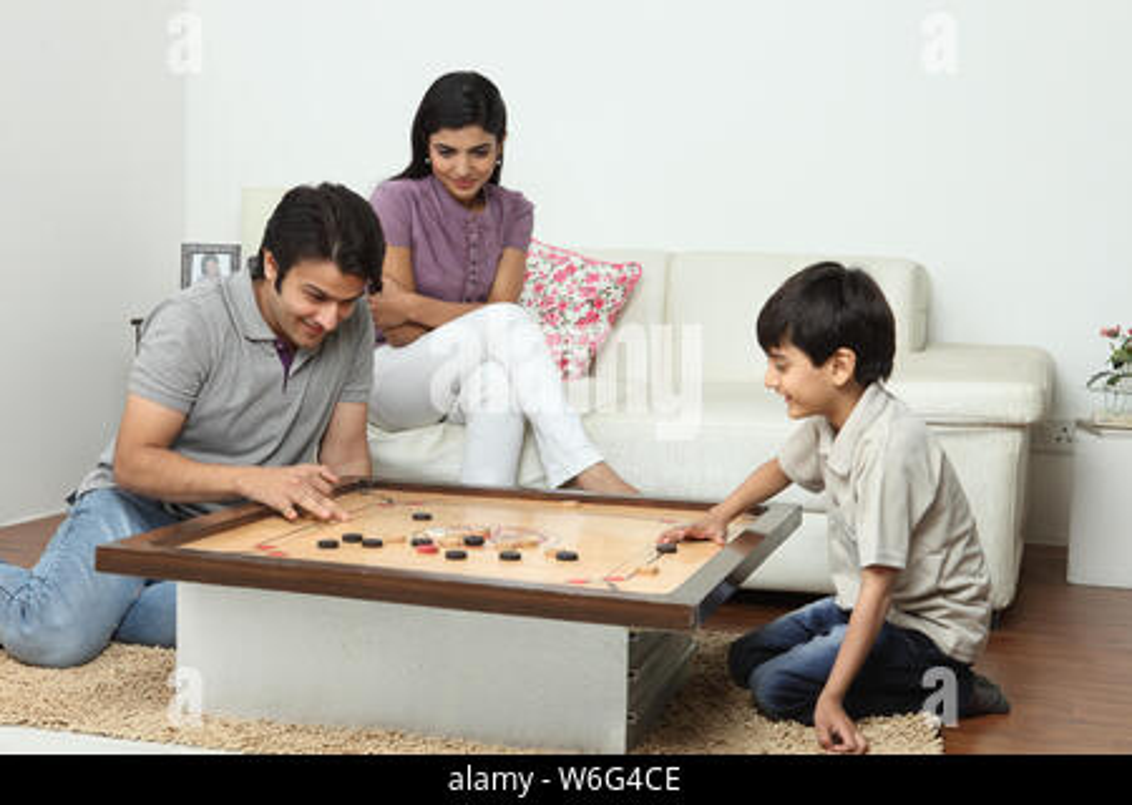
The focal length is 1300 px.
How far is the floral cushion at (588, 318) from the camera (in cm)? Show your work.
Edge pixels: (594, 257), (566, 379)
True size ≈ 30.4 cm
Size in the image = √((594 - 566)² + (379 - 257)²) = 125 px
Distance from the camera = focal length · true size / size in the image = 1300 · 30.4 / 125 = 316.2 cm
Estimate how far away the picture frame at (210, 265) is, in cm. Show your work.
Edge pixels: (180, 265), (240, 265)
True size ≈ 17.3 cm
Size in the image = 240 - 180 = 60 px
Distance from the camera = focal length · true size / size in the image = 1300 · 17.3 / 60 = 374.8 cm
